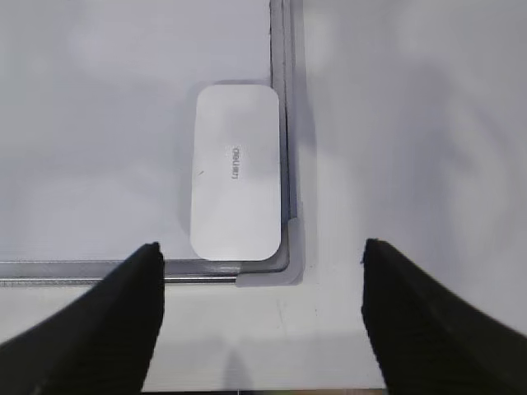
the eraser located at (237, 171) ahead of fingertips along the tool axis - 165 mm
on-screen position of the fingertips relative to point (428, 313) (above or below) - above
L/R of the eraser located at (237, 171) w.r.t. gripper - left
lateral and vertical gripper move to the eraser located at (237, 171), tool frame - left by 14 mm and down by 39 mm
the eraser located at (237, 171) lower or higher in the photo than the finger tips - higher
